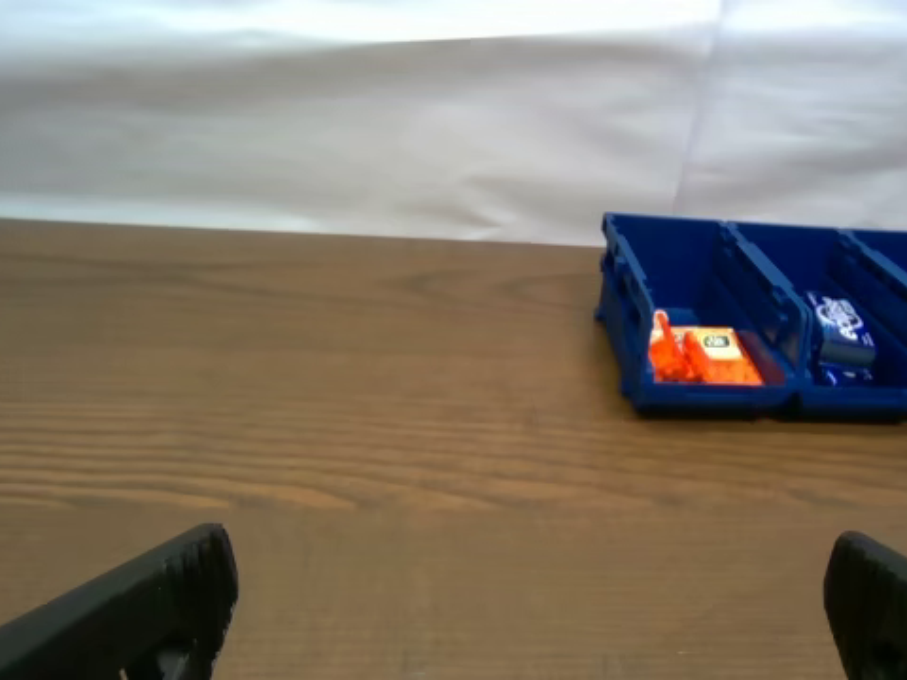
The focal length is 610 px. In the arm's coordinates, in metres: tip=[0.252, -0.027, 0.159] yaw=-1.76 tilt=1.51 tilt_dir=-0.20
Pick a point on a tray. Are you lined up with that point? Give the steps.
Tray: pixel (834, 393)
Going straight down, the gripper lands: below the picture
Offset right in the picture ≈ 0.196 m
Offset up in the picture ≈ 0.259 m
Picture right, in the arm's axes = (cos(yaw), sin(yaw)) = (cos(-1.76), sin(-1.76)) = (-0.188, -0.982)
Picture up, in the arm's axes = (-sin(yaw), cos(yaw)) = (0.982, -0.188)
Move = offset right × picture right + offset up × picture up = 0.196 × (-0.188, -0.982) + 0.259 × (0.982, -0.188) = (0.217, -0.241) m
Target = tip + move = (0.252, -0.027) + (0.217, -0.241) = (0.469, -0.268) m
Distance to move = √(0.217² + (-0.241)²) = 0.324 m
Lined up (within 0.02 m)? 0.324 ≥ 0.02, so no
